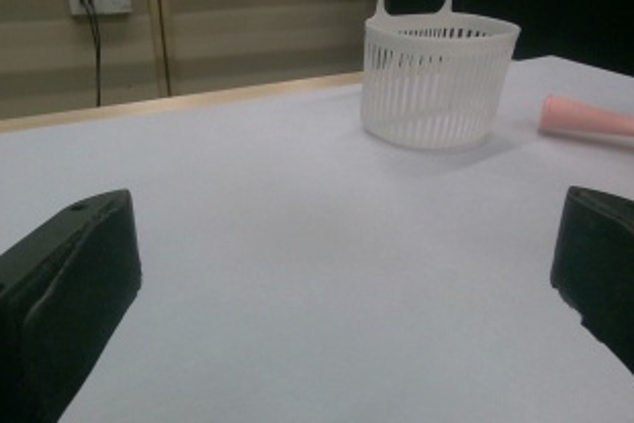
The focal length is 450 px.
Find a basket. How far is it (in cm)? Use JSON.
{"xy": [436, 56], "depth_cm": 32.7}
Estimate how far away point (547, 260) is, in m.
0.26
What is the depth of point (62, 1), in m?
1.24
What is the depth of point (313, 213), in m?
0.29
